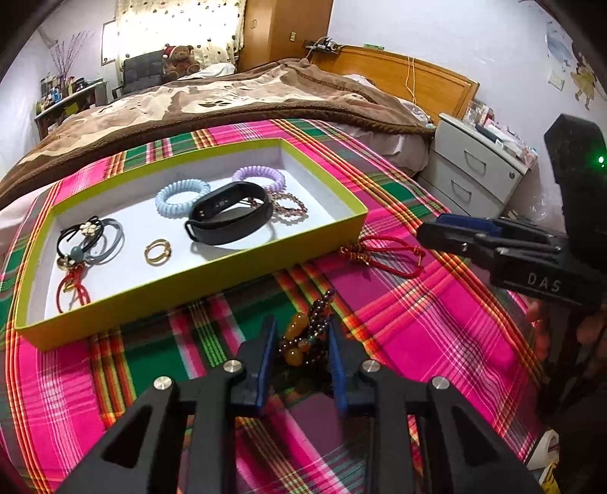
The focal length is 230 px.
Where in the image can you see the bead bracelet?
(303, 334)

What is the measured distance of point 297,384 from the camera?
4.51 inches

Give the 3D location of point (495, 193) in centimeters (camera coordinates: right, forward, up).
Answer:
(70.9, 60.1, 24.5)

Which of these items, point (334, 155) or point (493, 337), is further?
point (334, 155)

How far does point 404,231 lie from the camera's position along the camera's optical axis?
0.211 m

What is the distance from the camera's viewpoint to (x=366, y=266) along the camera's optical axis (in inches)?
6.91

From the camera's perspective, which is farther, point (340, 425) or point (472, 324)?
point (472, 324)

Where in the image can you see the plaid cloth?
[417, 342]

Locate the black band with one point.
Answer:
[229,216]

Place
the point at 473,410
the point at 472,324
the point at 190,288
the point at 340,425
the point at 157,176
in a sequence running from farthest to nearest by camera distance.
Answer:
the point at 157,176, the point at 472,324, the point at 190,288, the point at 340,425, the point at 473,410

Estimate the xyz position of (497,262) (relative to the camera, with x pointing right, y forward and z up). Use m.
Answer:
(0.099, 0.086, -0.001)

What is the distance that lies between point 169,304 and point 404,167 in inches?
34.62

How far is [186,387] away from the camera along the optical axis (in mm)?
67

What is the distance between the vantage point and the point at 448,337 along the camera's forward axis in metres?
0.141

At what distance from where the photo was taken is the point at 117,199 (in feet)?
0.593

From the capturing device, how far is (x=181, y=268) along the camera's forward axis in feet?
0.487

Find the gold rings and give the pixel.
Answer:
[157,251]

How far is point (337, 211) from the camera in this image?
0.645 feet

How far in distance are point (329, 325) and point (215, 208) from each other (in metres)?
0.129

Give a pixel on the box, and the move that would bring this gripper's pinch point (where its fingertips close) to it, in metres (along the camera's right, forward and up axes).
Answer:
[182, 281], offset (-0.064, -0.015, 0.024)

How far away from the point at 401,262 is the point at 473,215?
829mm

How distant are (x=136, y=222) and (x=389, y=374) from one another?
8.61 inches
